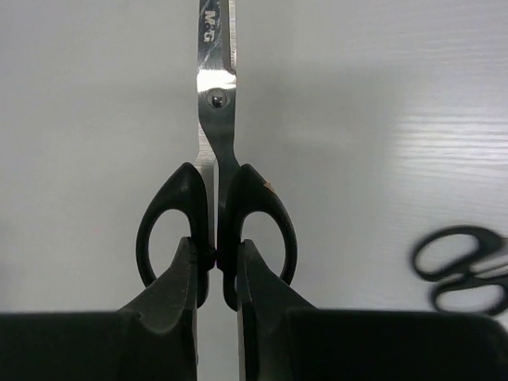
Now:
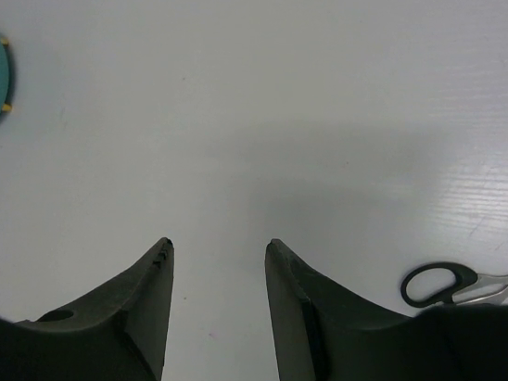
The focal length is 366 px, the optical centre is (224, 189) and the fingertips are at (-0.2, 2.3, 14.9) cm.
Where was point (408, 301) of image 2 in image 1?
[420, 273]
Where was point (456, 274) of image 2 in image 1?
[480, 240]
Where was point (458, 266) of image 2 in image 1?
[480, 230]
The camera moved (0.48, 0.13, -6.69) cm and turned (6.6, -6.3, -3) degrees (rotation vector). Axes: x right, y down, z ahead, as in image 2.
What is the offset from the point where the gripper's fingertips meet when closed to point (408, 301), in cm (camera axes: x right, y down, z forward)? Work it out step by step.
In image 1: (420, 273)
Lens distortion: small
Without the rotation = (420, 273) rotated by (-6.6, 6.3, 3) degrees = (478, 339)
Disparity in x = 478 − 408 = 70 px
Pixels from centre = 478 − 224 = 254 px
Depth = (focal length × move right − pixels from centre × move ahead) ÷ disparity = (366 × 0.48 − 254 × (-6.69)) ÷ 70 = (175.68 − (-1699.26)) ÷ 70 = 1874.94 ÷ 70 = 26.8 cm
Right of the camera ≈ 13.6 cm
Down from the camera ≈ 8.3 cm
From the fingertips = (right, down, depth) − fingertips = (13.6, 8.3, 26.8) − (-0.2, 2.3, 14.9) = (13.8, 6.0, 11.9) cm
Would the fingertips close on that exact spot? no
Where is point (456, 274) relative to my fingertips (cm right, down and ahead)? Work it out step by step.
In image 1: (480, 240)
Lens distortion: small
Without the rotation = (480, 240) rotated by (-6.6, 6.3, 3) degrees = (549, 307)
Disparity in x = 549 − 456 = 93 px
Pixels from centre = 549 − 224 = 325 px
Depth = (focal length × move right − pixels from centre × move ahead) ÷ disparity = (366 × 0.48 − 325 × (-6.69)) ÷ 93 = (175.68 − (-2174.25)) ÷ 93 = 2349.93 ÷ 93 = 25.3 cm
Right of the camera ≈ 16.3 cm
Down from the camera ≈ 5.9 cm
From the fingertips = (right, down, depth) − fingertips = (16.3, 5.9, 25.3) − (-0.2, 2.3, 14.9) = (16.5, 3.6, 10.4) cm
Would the fingertips close on that exact spot? no
